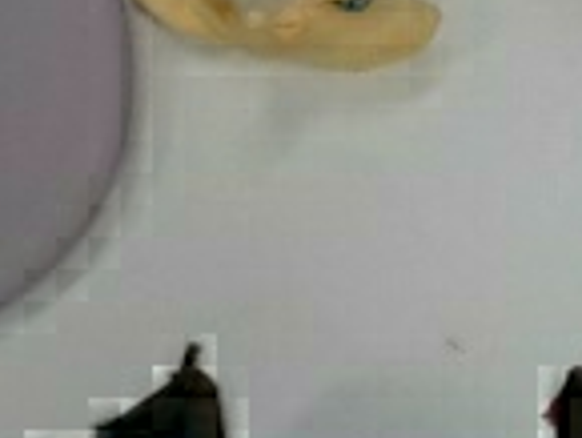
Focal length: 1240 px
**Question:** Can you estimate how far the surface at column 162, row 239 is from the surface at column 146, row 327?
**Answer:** Best guess: 1.6 in.

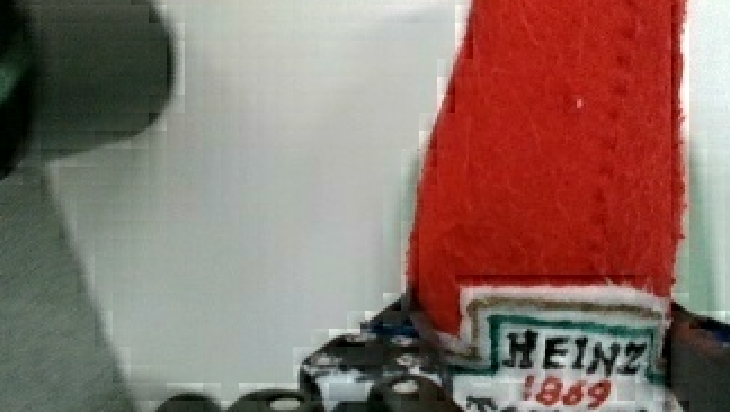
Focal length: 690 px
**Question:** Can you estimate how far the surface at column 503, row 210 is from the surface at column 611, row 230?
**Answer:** Best guess: 0.9 in.

